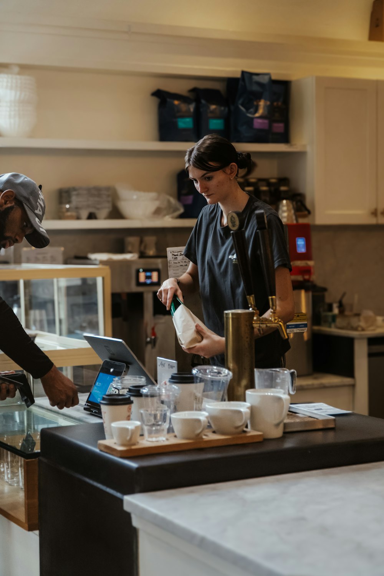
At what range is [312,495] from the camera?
1338mm

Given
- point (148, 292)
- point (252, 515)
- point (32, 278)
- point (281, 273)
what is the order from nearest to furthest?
point (252, 515) → point (281, 273) → point (32, 278) → point (148, 292)

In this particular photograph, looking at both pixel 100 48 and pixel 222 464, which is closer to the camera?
pixel 222 464

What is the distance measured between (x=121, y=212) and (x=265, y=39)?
1570mm

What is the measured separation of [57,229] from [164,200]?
68 cm

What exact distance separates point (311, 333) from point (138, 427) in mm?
3167

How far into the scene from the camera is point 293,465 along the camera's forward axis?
1500 mm

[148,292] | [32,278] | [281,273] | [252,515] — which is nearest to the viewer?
[252,515]

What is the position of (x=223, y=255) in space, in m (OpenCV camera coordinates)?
(0.10, -0.10, 2.24)

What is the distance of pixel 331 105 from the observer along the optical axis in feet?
15.4

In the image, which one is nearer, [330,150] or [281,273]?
[281,273]

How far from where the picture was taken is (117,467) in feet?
4.59

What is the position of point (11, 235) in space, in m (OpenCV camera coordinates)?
(-0.57, -0.17, 2.29)

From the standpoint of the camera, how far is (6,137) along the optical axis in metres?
4.05

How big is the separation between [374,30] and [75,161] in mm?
2346

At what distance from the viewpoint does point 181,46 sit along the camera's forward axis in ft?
14.7

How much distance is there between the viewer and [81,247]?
4.45 meters

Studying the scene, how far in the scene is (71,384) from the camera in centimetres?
222

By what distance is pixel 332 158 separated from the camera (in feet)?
15.5

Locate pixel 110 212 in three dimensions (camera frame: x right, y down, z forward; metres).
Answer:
(-0.51, -0.47, 4.49)

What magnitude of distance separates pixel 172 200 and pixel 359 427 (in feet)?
9.66

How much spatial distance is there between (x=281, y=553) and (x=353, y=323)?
3.60 m
